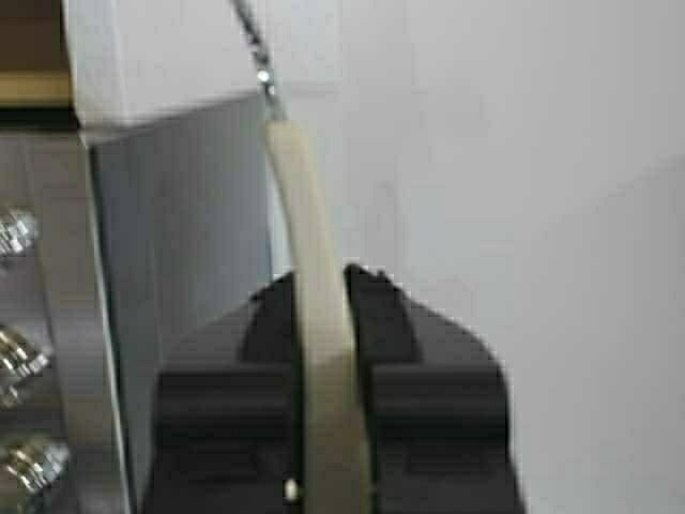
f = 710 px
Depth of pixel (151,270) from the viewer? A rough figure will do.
45 centimeters

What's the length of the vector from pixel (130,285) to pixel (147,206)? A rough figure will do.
5 centimeters

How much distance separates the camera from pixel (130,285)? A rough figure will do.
43 centimeters

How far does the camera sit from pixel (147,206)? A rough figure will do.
45 centimeters

